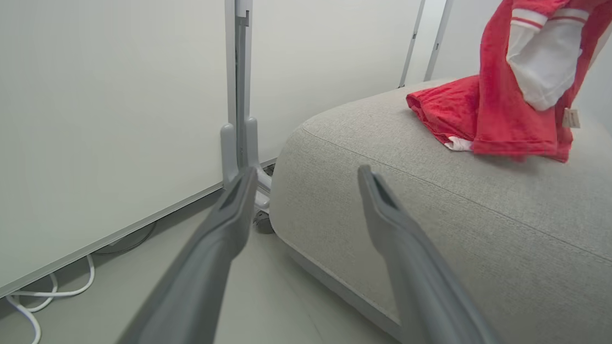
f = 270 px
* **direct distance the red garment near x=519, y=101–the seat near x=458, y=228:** 7.2 inches.
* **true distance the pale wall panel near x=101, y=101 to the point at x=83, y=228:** 9.5 inches.
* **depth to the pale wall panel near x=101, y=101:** 17.6 inches.
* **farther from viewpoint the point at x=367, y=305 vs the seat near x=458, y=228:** The point at x=367, y=305.
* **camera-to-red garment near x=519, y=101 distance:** 12.6 inches.
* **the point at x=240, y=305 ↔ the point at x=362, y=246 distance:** 11.6 inches.
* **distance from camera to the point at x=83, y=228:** 19.9 inches.
